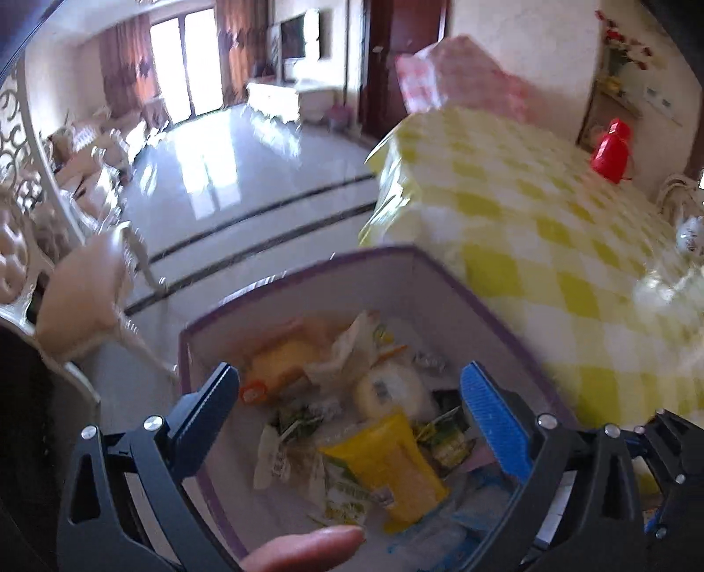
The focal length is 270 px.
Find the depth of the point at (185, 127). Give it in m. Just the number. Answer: 3.162
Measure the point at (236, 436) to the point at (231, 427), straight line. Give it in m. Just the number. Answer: 0.010
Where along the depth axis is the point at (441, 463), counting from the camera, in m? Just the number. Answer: 0.198
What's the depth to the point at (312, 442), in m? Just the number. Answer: 0.228
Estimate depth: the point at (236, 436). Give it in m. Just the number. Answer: 0.220
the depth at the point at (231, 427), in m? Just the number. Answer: 0.219
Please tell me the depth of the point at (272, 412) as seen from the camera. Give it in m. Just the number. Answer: 0.246
